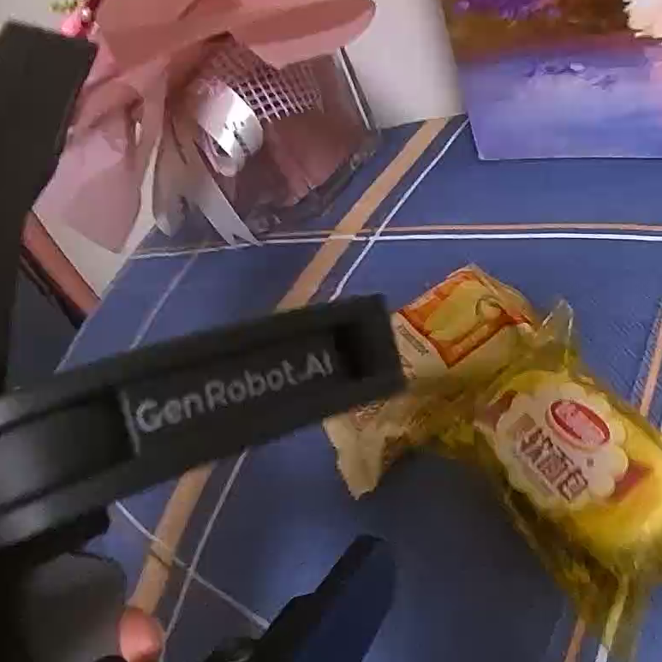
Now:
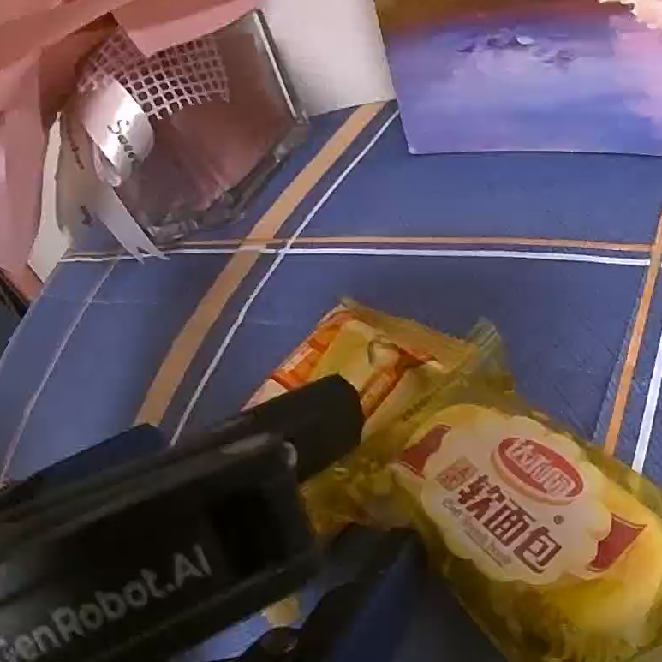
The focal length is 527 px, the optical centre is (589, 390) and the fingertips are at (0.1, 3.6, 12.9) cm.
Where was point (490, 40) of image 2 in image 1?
[547, 67]
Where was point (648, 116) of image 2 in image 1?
out of view
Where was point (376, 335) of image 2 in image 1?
[486, 293]
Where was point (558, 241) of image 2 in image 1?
[608, 225]
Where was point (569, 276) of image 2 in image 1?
[618, 250]
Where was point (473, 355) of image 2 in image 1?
[550, 323]
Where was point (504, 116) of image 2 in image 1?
[560, 129]
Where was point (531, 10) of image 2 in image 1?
[580, 43]
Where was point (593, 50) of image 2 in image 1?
[632, 75]
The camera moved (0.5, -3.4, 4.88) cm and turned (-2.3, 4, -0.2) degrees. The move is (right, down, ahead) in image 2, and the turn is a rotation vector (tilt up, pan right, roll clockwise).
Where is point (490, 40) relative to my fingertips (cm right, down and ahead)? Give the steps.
In image 1: (547, 67)
Lens distortion: too large to triangulate
Depth by eye ≈ 20.3 cm
Right of the camera ≈ -4.6 cm
Down from the camera ≈ -16.3 cm
From the fingertips = (right, down, depth) − fingertips = (-4.6, -16.3, 20.3) − (0.1, 3.6, 12.9) = (-4.7, -19.9, 7.4) cm
If I closed now, would that point be between the fingertips? no
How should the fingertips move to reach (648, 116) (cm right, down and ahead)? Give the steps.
In image 1: out of view, so can't triangulate
Depth by eye ≈ 21.5 cm
Right of the camera ≈ 2.7 cm
Down from the camera ≈ -12.5 cm
From the fingertips = (right, down, depth) − fingertips = (2.7, -12.5, 21.5) − (0.1, 3.6, 12.9) = (2.6, -16.1, 8.6) cm
If I closed now, would that point be between the fingertips? no
